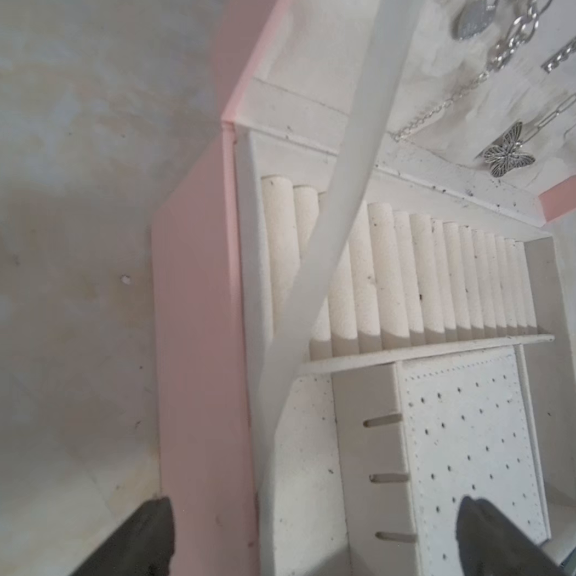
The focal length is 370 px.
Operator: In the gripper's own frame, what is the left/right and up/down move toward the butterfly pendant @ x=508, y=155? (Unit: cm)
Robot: Right 10.2 cm; up 6.4 cm.
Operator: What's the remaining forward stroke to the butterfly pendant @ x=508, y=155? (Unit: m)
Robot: 0.130 m.
